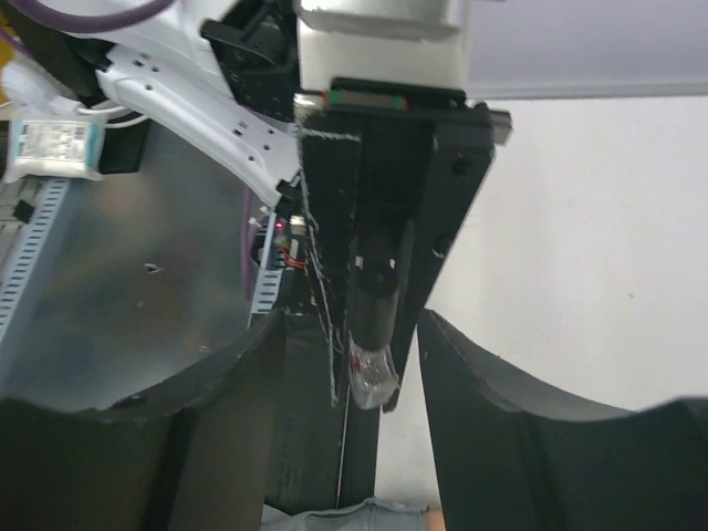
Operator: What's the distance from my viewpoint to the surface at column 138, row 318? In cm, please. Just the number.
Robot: 54
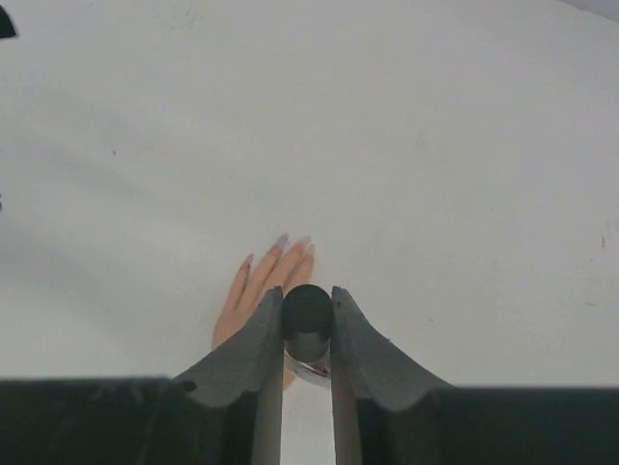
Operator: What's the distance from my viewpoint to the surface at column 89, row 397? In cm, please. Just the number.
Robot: 3
